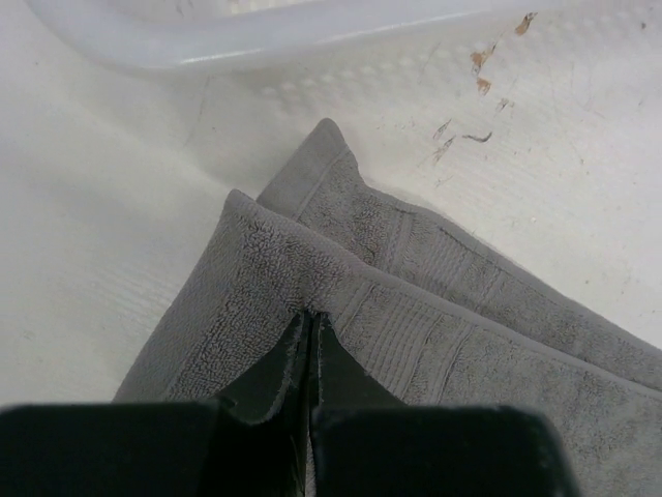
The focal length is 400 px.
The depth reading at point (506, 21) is 21 centimeters.
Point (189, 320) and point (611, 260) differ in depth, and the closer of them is point (189, 320).
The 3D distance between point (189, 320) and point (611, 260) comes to 22 centimeters.
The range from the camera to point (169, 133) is 20 centimeters.
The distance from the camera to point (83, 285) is 20 centimeters.
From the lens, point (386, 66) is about 21 centimeters away.
